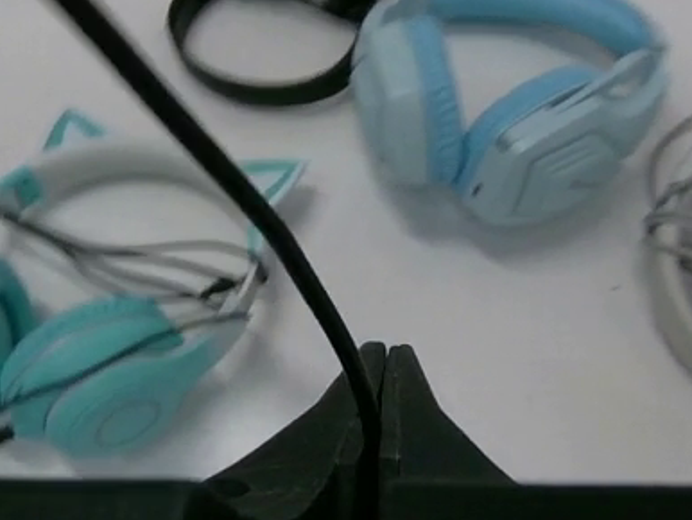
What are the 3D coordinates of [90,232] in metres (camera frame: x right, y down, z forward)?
(-0.160, -0.017, 0.459)

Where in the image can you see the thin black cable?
(94, 34)

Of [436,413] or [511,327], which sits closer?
[436,413]

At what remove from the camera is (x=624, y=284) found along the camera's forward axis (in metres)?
0.427

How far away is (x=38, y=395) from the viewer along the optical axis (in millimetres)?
330

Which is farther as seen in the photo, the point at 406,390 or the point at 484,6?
the point at 484,6

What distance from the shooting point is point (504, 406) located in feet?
1.291

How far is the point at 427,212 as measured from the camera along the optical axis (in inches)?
18.02

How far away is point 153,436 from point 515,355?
20.6cm

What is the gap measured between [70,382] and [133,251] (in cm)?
13.3

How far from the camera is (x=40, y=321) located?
43.1cm

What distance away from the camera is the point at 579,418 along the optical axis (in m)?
0.388

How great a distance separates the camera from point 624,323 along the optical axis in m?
0.414

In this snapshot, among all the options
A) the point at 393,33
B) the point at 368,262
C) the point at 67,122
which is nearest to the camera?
the point at 393,33

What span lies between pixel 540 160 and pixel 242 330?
0.189 metres

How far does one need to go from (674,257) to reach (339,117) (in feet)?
0.798

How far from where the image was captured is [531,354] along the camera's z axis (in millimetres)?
408

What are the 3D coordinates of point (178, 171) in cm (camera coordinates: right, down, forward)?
(-10.7, -5.7, 46.5)
